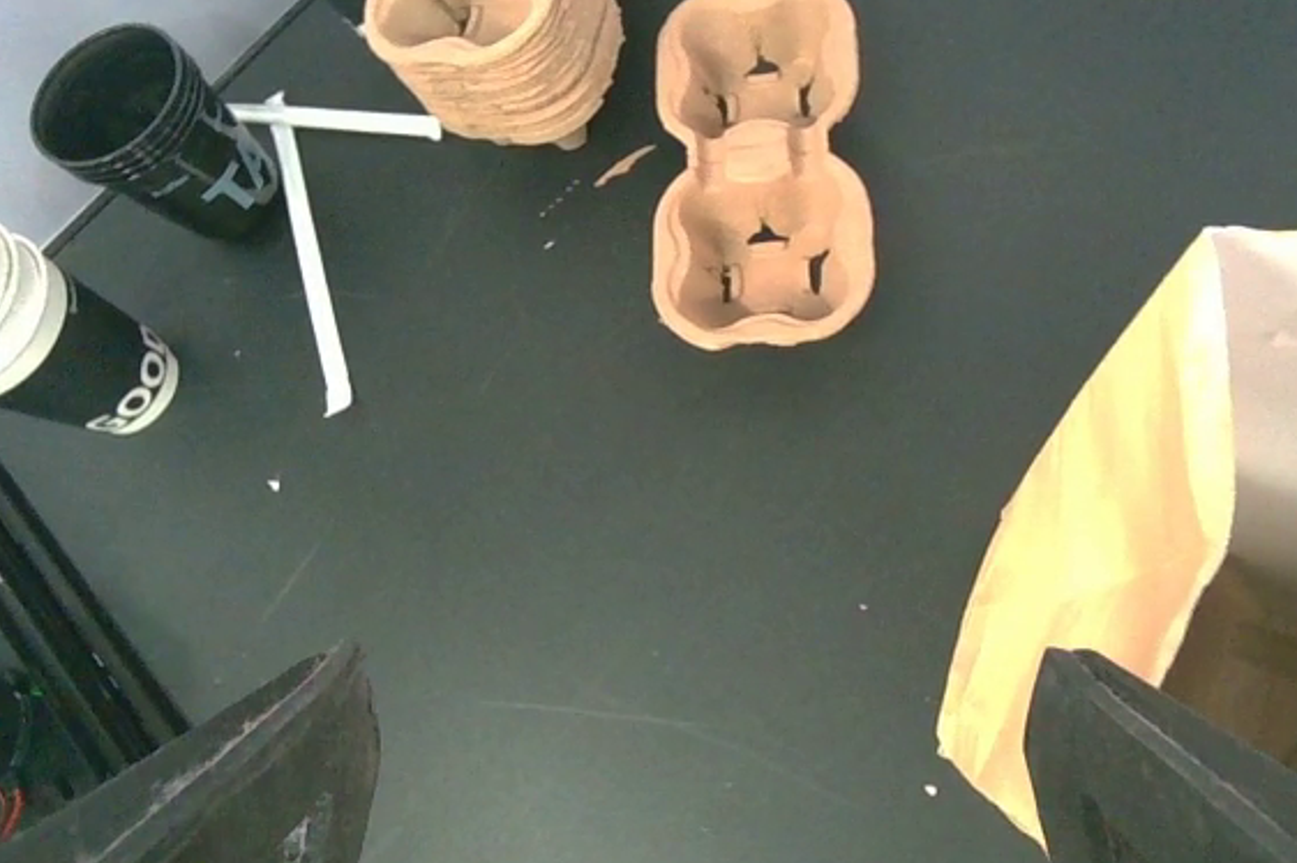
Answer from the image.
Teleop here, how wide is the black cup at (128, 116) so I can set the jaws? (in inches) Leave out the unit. 3.0
